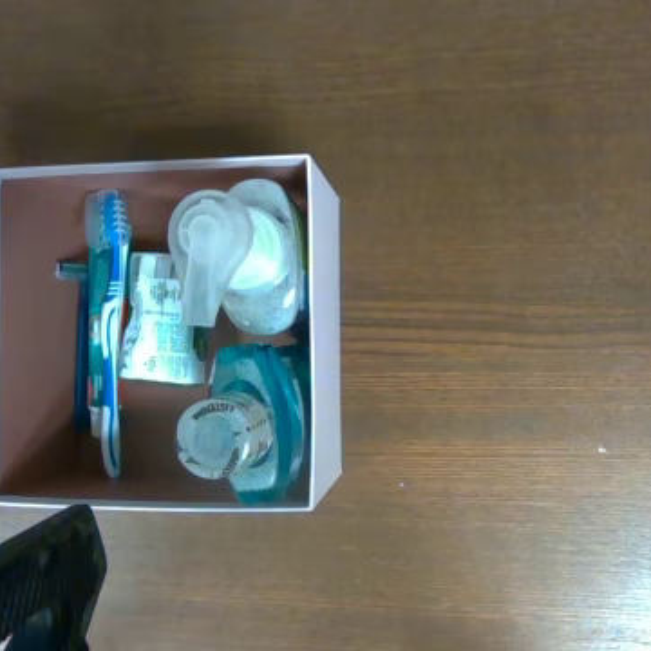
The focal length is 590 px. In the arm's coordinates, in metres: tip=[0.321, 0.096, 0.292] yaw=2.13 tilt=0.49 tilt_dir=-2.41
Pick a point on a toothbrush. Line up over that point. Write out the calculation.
Toothbrush: at (105, 217)
Spot straight below the gripper: (425, 401)
Error right in the image ≈ -0.205 m
Error up in the image ≈ 0.117 m
Image right, in the arm's axes = (cos(yaw), sin(yaw)) = (cos(2.13), sin(2.13)) = (-0.531, 0.848)
Image up, in the arm's axes = (-sin(yaw), cos(yaw)) = (-0.848, -0.531)
Move = error right * image right + error up * image up = -0.205 * (-0.531, 0.848) + 0.117 * (-0.848, -0.531) = (0.010, -0.236) m
New position = tip + move = (0.321, 0.096) + (0.010, -0.236) = (0.331, -0.140) m
Length of the move = sqrt(0.010^2 + (-0.236)^2) = 0.236 m
Lined up already (within 0.02 m)? 0.236 >= 0.02, so no
